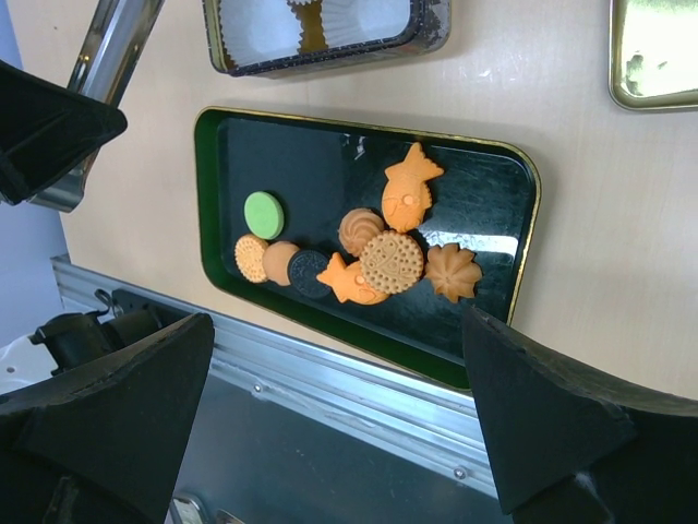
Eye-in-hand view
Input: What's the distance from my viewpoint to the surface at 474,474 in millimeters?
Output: 363
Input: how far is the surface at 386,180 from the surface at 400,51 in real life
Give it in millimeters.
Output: 90
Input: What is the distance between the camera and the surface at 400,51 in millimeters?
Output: 275
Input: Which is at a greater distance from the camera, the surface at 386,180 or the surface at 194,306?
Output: surface at 194,306
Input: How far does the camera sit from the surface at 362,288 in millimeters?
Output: 346
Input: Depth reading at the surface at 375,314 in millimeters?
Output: 371
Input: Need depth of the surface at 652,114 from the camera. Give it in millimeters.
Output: 233
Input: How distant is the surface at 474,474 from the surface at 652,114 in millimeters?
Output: 297
